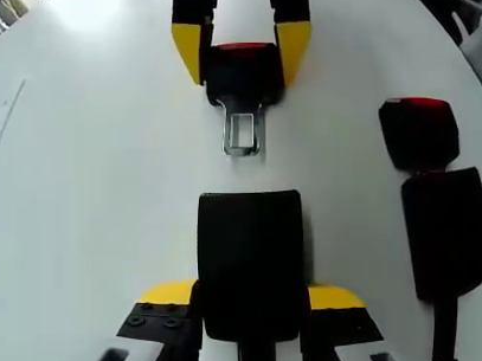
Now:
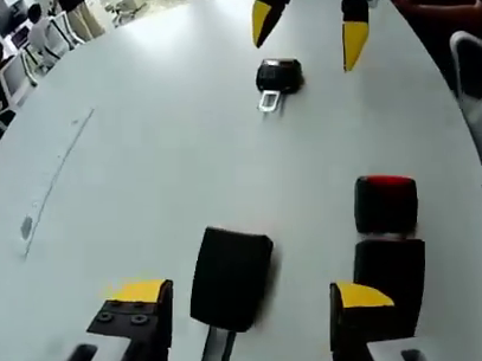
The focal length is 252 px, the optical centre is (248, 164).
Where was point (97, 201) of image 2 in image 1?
[37, 193]
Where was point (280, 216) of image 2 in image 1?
[295, 163]
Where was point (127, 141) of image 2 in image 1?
[64, 106]
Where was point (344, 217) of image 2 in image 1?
[375, 154]
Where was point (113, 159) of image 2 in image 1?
[49, 133]
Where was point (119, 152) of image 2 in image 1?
[55, 122]
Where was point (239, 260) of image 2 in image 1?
[268, 239]
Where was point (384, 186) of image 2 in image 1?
[423, 109]
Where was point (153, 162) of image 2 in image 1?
[100, 124]
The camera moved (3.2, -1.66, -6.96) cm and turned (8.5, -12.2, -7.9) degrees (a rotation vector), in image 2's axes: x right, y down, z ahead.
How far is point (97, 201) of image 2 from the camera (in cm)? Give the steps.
Match in image 1: (37, 193)
Lens distortion: too large to triangulate
Estimated depth ≈ 26.7 cm
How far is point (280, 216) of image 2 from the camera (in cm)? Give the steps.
Match in image 1: (295, 163)
Lens distortion: small
Corrected for the turn = (295, 163) rotated by (-8.5, 12.2, 7.9) degrees = (352, 213)
Parallax in x = 352 − 280 = 72 px
Pixels from centre = 352 − 248 = 104 px
Depth = (focal length × move right − pixels from centre × move ahead) / parallax = (252 × 3.2 − 104 × (-6.96)) / 72 = (806.4 − (-723.84)) / 72 = 1530.24 / 72 = 21.3 cm
